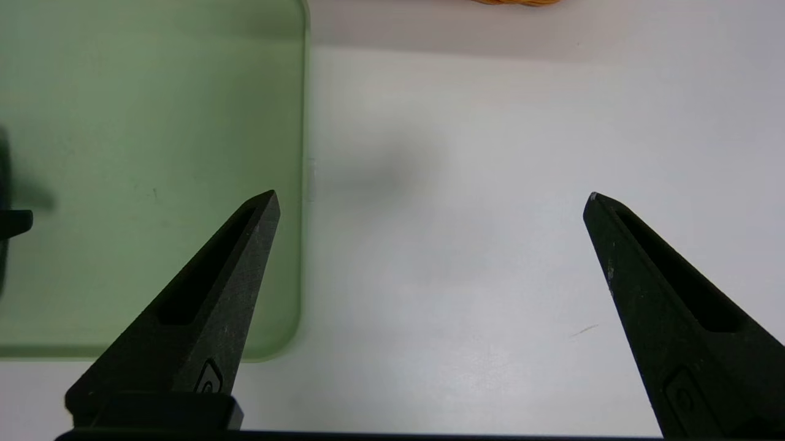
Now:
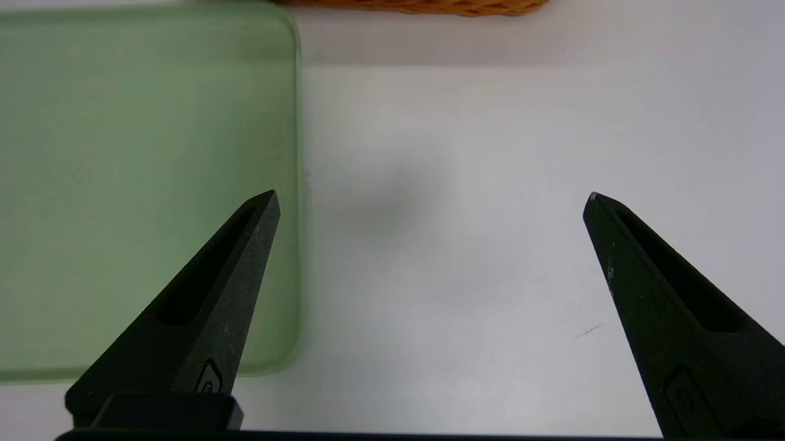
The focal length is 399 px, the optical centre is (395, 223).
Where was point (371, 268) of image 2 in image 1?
[374, 258]
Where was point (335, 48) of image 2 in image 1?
[345, 28]
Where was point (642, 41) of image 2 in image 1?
[659, 40]
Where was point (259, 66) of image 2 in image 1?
[266, 43]
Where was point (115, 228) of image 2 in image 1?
[112, 206]
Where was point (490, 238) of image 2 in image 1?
[494, 233]
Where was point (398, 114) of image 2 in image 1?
[409, 102]
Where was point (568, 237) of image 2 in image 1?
[571, 236]
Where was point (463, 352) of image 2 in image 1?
[462, 344]
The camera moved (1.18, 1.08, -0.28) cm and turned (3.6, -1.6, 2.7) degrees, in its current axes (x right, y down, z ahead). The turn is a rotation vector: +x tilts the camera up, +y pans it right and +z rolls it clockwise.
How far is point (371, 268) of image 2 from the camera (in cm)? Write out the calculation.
Same point in image 1: (374, 258)
Lens distortion: small
Corrected for the turn = (374, 258) rotated by (-3.6, 1.6, -2.7) degrees = (387, 284)
Shift in x = 387 - 371 = 16 px
Pixels from centre = 387 - 395 = -8 px
Depth = (focal length × move right - pixels from centre × move ahead) / shift = (399 × 1.18 - (-8) × (-0.28)) / 16 = (470.82 - 2.24) / 16 = 468.58 / 16 = 29.3 cm
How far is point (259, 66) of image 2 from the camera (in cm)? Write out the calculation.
Same point in image 1: (266, 43)
Lens distortion: small
Corrected for the turn = (266, 43) rotated by (-3.6, 1.6, -2.7) degrees = (274, 80)
Shift in x = 274 - 259 = 15 px
Pixels from centre = 274 - 395 = -121 px
Depth = (focal length × move right - pixels from centre × move ahead) / shift = (399 × 1.18 - (-121) × (-0.28)) / 15 = (470.82 - 33.88) / 15 = 436.94 / 15 = 29.1 cm
